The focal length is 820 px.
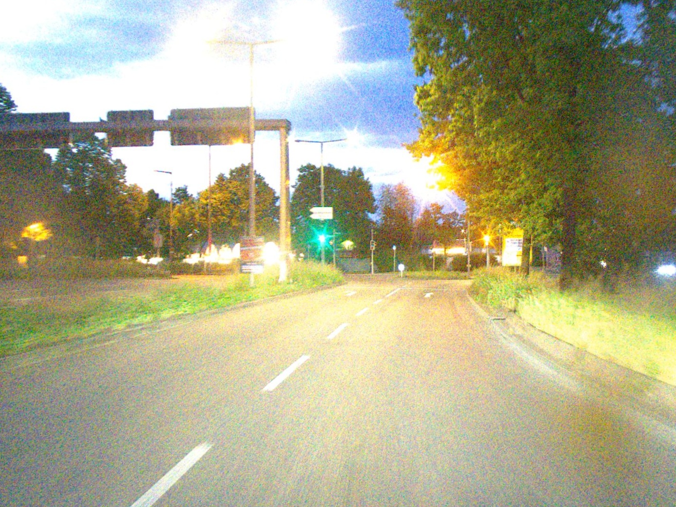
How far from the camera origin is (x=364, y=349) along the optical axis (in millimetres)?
13361

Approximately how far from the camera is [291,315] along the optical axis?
20.3 metres

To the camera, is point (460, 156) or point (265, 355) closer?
point (265, 355)

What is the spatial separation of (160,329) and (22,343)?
16.7 feet

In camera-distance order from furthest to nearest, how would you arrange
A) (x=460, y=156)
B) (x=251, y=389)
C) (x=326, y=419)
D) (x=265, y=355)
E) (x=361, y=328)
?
(x=460, y=156), (x=361, y=328), (x=265, y=355), (x=251, y=389), (x=326, y=419)

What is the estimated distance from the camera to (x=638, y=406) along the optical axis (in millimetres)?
7738

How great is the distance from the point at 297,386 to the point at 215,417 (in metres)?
1.90

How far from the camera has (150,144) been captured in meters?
38.4

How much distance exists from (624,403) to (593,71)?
14.5 meters

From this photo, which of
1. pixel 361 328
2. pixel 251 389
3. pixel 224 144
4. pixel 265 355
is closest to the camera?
pixel 251 389

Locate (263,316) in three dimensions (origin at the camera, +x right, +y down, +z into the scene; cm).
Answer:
(-181, 145, 2024)

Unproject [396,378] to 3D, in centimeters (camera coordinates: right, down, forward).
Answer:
(73, 149, 1029)

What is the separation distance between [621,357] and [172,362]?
234 inches

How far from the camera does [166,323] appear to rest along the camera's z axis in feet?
53.1

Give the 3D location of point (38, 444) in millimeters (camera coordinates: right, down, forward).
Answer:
(-2340, 1426, 6600)

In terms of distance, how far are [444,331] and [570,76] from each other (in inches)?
246

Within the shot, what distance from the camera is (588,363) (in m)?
10.3

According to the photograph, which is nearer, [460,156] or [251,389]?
[251,389]

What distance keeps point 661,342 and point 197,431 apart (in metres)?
4.89

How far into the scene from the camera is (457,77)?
63.7 feet

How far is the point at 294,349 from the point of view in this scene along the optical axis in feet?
43.3

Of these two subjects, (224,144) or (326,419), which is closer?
(326,419)

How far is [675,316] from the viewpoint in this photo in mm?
8404
